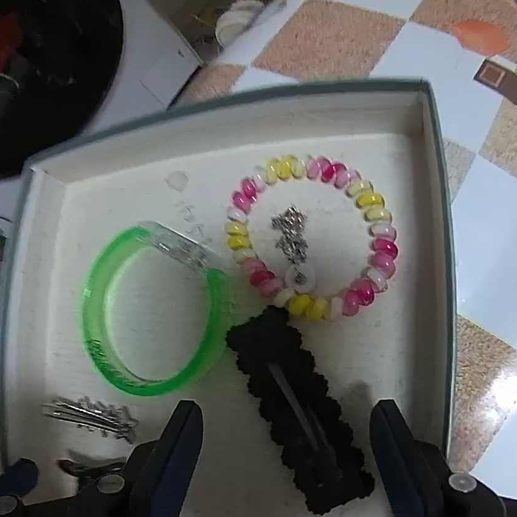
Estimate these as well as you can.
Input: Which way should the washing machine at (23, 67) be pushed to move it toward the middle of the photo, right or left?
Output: right
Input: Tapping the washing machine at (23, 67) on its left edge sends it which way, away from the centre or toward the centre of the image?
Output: toward the centre
